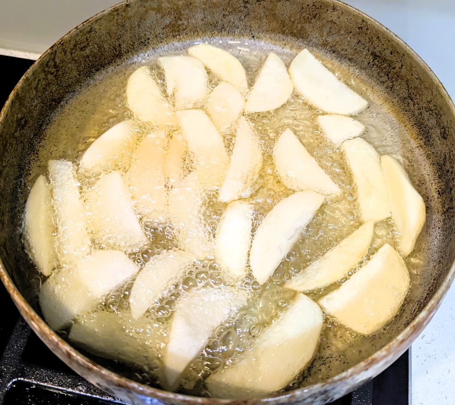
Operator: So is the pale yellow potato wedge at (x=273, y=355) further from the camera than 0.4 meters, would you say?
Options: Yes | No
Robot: No
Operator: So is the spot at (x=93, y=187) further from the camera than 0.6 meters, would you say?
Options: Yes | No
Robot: No
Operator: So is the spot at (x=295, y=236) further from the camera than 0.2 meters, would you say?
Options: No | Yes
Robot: Yes
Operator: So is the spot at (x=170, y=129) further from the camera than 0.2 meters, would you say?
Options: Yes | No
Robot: Yes
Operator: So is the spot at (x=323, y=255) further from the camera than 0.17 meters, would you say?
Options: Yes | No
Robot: Yes
